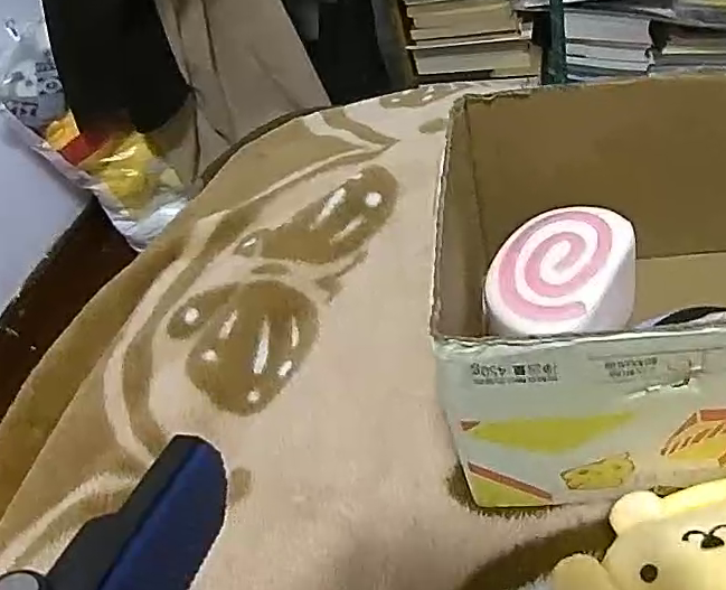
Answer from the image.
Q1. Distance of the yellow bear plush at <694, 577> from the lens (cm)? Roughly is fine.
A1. The camera is 20 cm from the yellow bear plush at <694, 577>.

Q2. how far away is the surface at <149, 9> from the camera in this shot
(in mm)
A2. The surface at <149, 9> sits about 942 mm away.

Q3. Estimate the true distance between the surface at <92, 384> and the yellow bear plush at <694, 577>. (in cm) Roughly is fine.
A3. That's roughly 37 cm.

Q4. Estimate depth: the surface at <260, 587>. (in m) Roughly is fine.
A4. The surface at <260, 587> sits about 0.28 m away.

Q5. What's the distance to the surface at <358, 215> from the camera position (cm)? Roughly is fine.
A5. Roughly 45 cm.

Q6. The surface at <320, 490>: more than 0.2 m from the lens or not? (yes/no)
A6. Yes

